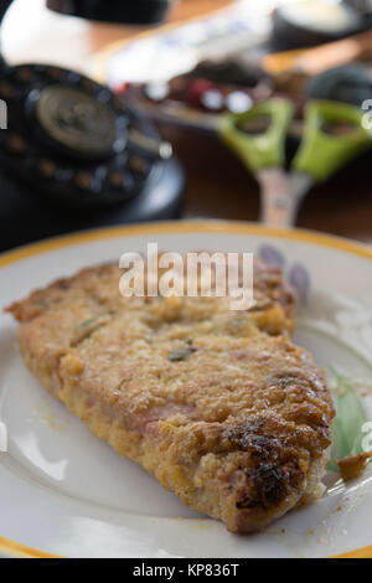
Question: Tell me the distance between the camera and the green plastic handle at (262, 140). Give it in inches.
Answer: Around 27.5 inches

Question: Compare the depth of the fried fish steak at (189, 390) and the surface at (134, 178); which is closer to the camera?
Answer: The fried fish steak at (189, 390)

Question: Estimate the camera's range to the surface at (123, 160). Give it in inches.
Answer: Around 25.2 inches

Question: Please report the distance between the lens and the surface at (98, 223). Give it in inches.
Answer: Around 24.6 inches

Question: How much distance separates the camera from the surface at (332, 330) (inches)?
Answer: Around 21.6 inches

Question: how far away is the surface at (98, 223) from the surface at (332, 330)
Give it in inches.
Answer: Around 5.9 inches

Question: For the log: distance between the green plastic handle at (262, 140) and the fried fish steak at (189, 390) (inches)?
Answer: Around 11.1 inches

